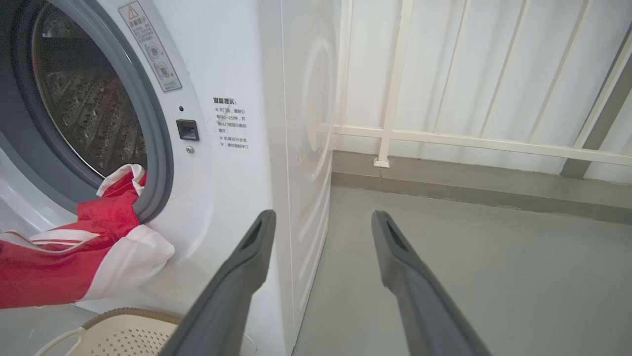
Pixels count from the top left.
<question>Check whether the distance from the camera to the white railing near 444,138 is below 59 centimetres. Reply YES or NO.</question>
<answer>NO</answer>
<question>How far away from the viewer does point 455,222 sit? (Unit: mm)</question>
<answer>938 millimetres</answer>
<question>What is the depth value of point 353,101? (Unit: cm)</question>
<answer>114.7 centimetres</answer>
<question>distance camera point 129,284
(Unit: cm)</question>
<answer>31.5 centimetres</answer>
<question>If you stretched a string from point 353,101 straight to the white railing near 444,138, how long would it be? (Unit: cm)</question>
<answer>45.3 centimetres</answer>
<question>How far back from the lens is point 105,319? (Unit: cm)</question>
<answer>42.2 centimetres</answer>
